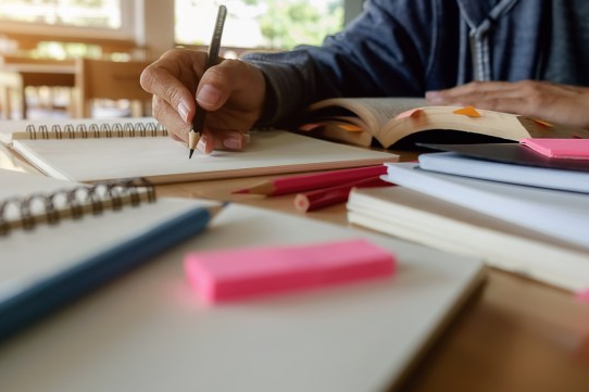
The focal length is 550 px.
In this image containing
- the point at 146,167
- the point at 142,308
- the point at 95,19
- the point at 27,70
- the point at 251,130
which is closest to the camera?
the point at 142,308

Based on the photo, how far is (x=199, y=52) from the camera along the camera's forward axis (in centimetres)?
74

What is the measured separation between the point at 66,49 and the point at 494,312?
20.5 feet

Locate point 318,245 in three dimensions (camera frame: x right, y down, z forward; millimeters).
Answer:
(11, 23, 250)

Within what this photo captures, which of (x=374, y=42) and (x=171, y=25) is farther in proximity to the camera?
(x=171, y=25)

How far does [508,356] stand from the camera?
21cm

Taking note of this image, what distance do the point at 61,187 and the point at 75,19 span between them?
604 centimetres

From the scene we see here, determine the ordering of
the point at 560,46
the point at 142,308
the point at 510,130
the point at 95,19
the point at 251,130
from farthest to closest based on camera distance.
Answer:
1. the point at 95,19
2. the point at 560,46
3. the point at 251,130
4. the point at 510,130
5. the point at 142,308

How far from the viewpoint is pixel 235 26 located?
22.9 ft

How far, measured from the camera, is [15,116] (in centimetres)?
403

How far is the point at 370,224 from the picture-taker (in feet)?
1.15

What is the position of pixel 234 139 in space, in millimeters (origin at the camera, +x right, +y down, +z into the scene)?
(-66, -62, 604)

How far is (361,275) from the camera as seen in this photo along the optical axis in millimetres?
234

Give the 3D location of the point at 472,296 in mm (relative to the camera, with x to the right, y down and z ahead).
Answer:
(81, 46, 253)

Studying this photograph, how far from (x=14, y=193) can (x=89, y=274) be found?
143mm

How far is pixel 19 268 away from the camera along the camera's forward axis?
21 cm

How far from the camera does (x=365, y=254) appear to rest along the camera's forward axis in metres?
0.24

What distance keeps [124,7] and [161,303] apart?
625 cm

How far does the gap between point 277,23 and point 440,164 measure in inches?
289

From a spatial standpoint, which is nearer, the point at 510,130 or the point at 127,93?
the point at 510,130

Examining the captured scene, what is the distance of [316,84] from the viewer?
900 mm

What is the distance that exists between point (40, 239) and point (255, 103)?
1.71ft

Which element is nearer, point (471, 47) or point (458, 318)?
point (458, 318)
